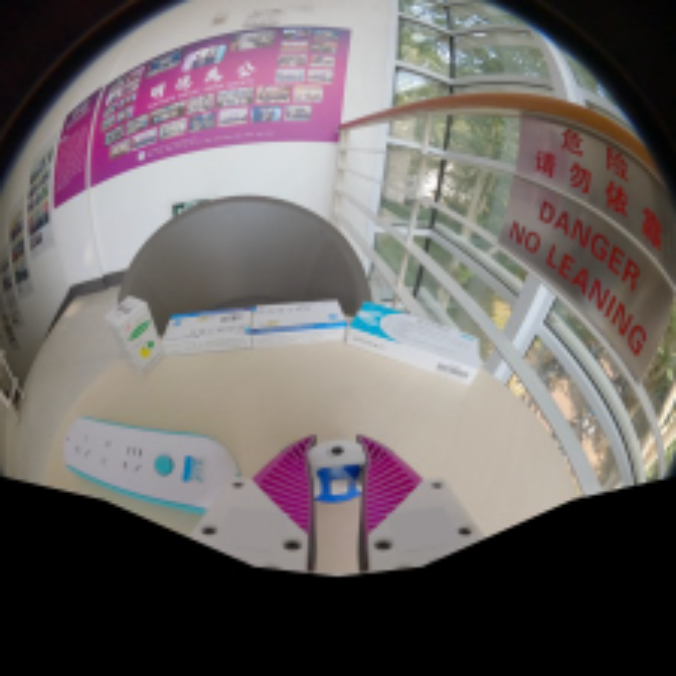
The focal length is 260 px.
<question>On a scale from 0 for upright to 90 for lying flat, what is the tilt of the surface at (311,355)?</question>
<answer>90°</answer>
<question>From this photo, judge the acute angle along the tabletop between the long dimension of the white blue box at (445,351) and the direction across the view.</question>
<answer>23°</answer>
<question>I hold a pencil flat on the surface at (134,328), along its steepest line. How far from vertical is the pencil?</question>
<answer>3°</answer>
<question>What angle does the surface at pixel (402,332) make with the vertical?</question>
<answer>89°</answer>
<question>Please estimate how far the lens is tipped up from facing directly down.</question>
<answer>50°</answer>
